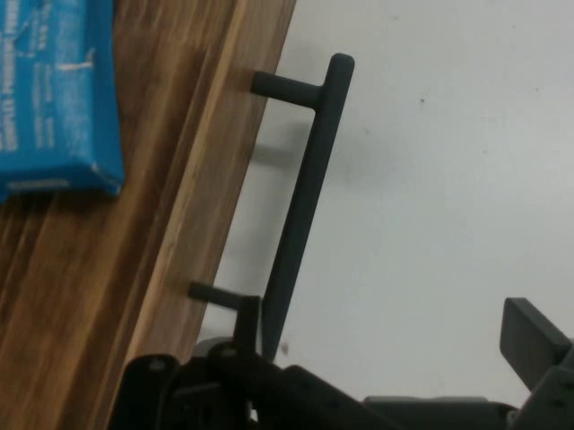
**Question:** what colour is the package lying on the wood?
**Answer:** It's blue with some pale printing.

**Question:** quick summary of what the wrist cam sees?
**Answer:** A black bar handle mounted on the edge of a brown wooden surface, with a blue package on the wood, a pale surface beyond, and dark gripper parts along the bottom of the view.

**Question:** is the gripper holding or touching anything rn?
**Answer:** Can't tell; one finger overlaps the handle's end.

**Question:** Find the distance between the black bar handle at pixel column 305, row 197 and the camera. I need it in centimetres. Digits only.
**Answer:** 29.2

